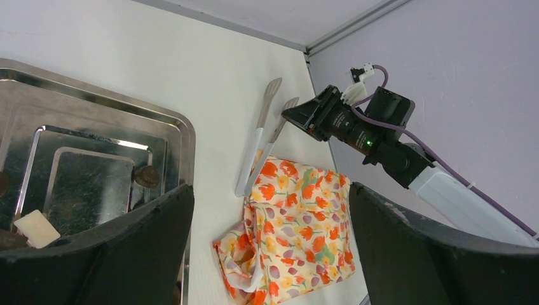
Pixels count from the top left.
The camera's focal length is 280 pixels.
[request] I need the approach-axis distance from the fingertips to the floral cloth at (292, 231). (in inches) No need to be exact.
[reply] 6 in along the approach axis.
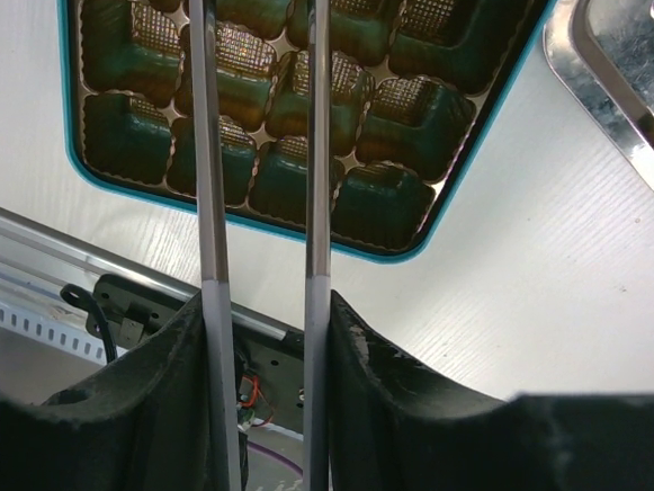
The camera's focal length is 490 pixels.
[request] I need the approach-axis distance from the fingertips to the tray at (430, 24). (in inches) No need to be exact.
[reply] 5 in along the approach axis.
